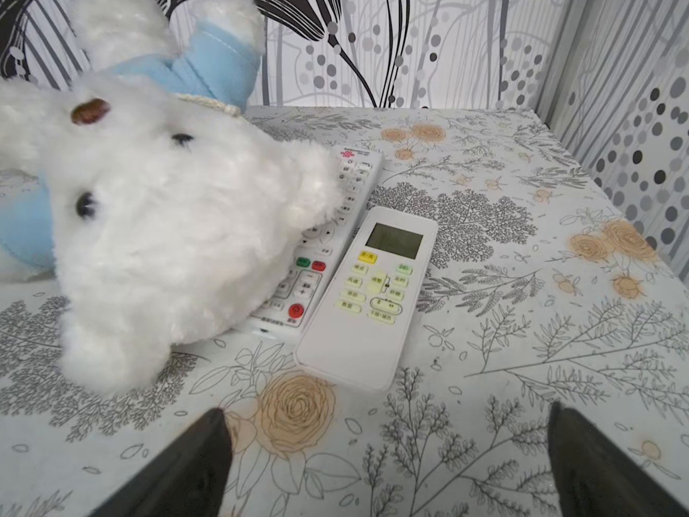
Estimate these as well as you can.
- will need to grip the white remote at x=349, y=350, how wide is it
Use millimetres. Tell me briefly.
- Approximately 53 millimetres.
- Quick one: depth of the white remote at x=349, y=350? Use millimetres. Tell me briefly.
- Roughly 184 millimetres from the viewpoint.
